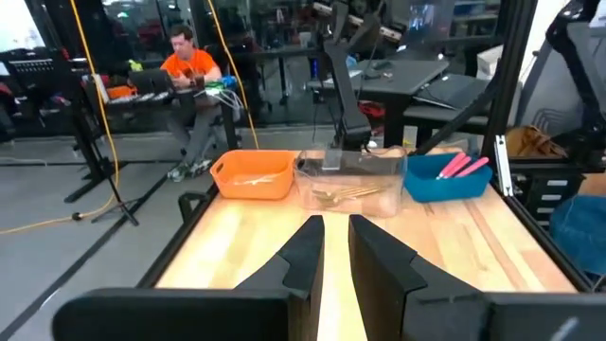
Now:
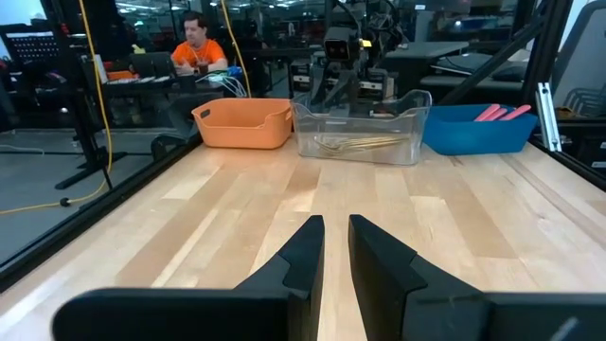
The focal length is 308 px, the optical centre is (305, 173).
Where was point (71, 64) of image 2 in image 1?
[74, 88]
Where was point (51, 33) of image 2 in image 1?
[52, 59]
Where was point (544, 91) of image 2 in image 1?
[501, 142]
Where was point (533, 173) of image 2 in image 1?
[487, 223]
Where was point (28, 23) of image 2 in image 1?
[27, 47]
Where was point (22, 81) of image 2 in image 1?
[25, 103]
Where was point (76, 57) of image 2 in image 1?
[78, 81]
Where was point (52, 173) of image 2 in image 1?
[59, 186]
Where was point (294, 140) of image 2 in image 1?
[296, 190]
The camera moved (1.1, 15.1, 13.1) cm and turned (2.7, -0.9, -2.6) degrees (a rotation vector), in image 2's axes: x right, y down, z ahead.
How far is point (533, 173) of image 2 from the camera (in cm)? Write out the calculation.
Same point in image 1: (487, 223)
Lens distortion: small
With the camera's turn undone = (487, 223) rotated by (-2.7, 0.9, 2.6) degrees = (493, 247)
Shift in y = 247 - 173 = 74 px
Pixels from centre = 247 - 173 = 74 px
Depth = (focal length * move down - pixels from centre * move ahead) / shift = (308 * 15.1 - 74 * 13.1) / 74 = (4650.8 - 969.4) / 74 = 3681.4 / 74 = 49.7 cm
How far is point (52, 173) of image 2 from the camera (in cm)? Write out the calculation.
Same point in image 1: (59, 186)
Lens distortion: small
With the camera's turn undone = (59, 186) rotated by (-2.7, 0.9, 2.6) degrees = (66, 189)
Shift in y = 189 - 173 = 16 px
Pixels from centre = 189 - 173 = 16 px
Depth = (focal length * move down - pixels from centre * move ahead) / shift = (308 * 15.1 - 16 * 13.1) / 16 = (4650.8 - 209.6) / 16 = 4441.2 / 16 = 277.6 cm
